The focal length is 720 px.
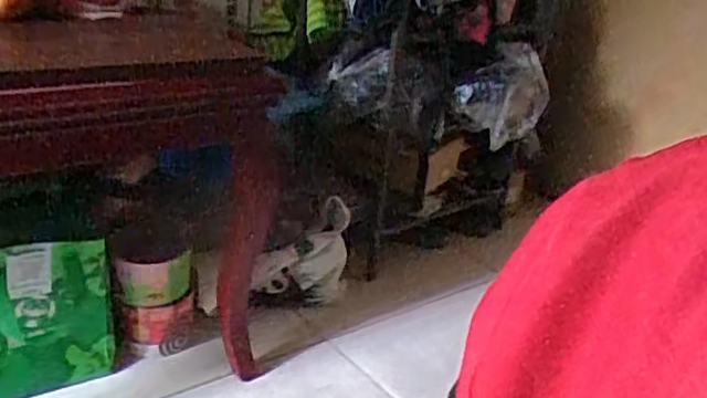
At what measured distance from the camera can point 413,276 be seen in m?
1.71

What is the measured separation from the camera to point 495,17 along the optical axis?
1.59 m

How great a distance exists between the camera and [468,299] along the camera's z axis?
1454 millimetres

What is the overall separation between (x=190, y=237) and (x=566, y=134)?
1127 millimetres

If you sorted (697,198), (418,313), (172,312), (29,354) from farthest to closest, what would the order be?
1. (418,313)
2. (172,312)
3. (29,354)
4. (697,198)

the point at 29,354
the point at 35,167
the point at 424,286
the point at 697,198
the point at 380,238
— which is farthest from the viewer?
the point at 424,286

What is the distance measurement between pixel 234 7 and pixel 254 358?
85.2 centimetres

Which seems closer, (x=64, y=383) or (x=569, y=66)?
(x=64, y=383)

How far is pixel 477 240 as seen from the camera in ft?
5.87

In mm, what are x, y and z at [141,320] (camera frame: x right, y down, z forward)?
(-361, 207, 1223)

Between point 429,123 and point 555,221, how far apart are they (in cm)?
122.2

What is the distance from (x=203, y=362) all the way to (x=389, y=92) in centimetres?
62.1

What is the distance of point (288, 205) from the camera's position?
132.2cm

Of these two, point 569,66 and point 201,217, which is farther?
point 569,66

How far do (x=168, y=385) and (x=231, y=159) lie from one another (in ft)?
1.29

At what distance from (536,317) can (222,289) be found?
3.467ft

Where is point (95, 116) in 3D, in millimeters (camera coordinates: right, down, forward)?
(-314, -100, 870)

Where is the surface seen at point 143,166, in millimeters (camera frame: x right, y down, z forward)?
(-319, -49, 1084)

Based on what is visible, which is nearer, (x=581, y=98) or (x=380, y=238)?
(x=380, y=238)

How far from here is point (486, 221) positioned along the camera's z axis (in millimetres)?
1792

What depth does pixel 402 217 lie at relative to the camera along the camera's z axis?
5.231ft

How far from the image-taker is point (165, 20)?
1.33 metres

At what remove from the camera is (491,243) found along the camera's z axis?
1.82 meters
